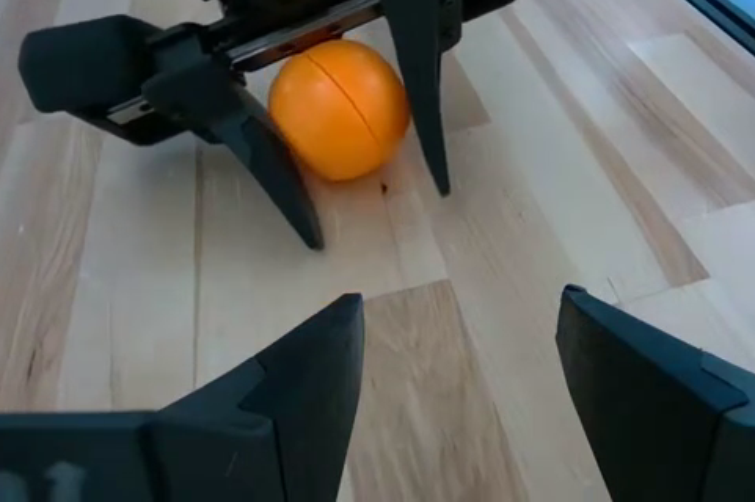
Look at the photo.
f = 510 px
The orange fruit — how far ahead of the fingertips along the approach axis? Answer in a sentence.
Along where the gripper points, the separation between its tips and the orange fruit is 8.5 cm.
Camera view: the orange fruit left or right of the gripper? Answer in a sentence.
To grasp the orange fruit, the jaws have to slide left.
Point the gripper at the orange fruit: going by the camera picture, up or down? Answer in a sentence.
In my own camera frame, to point at the orange fruit I have to go up.
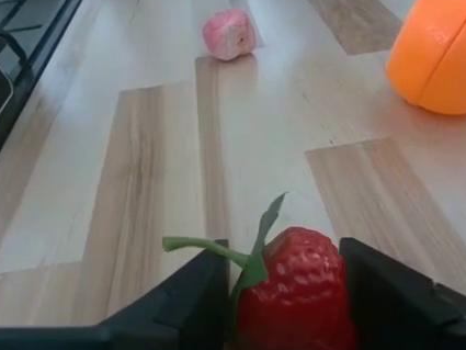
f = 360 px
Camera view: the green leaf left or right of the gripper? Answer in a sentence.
To grasp the green leaf, the jaws have to slide left.
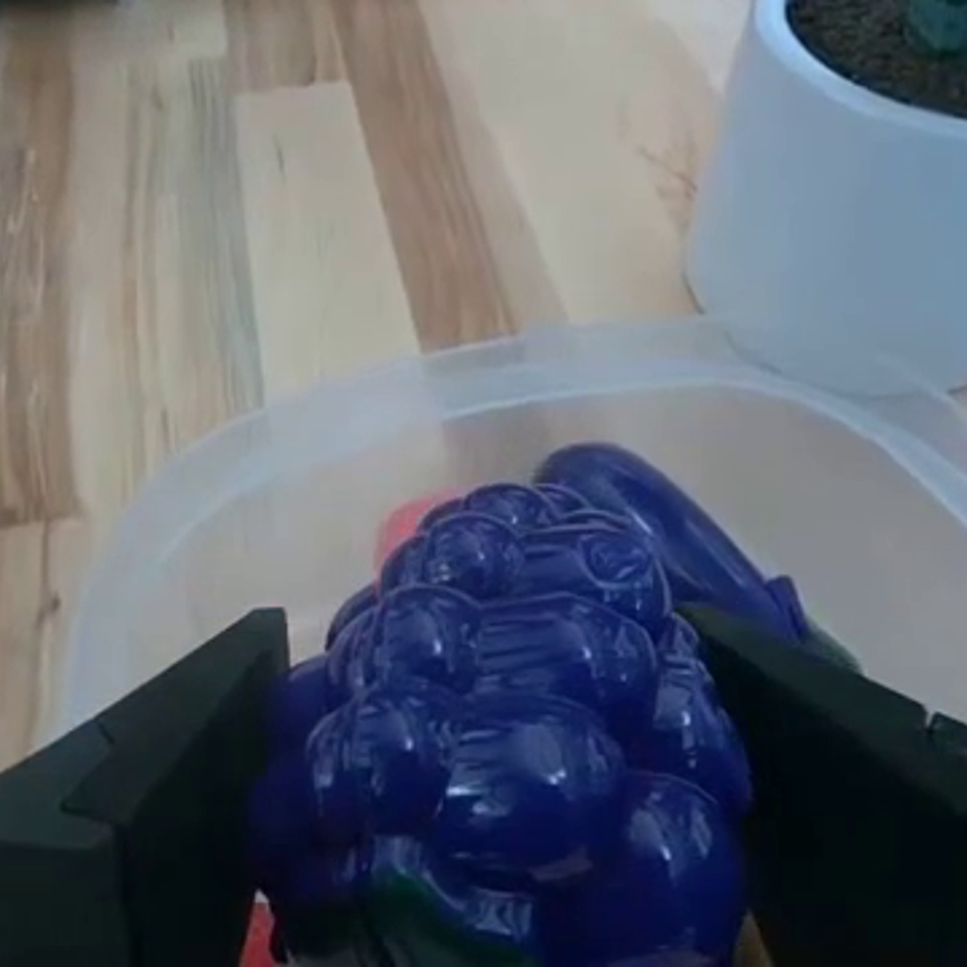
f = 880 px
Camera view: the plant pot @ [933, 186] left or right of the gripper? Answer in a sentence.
To grasp the plant pot @ [933, 186], the jaws have to slide right.
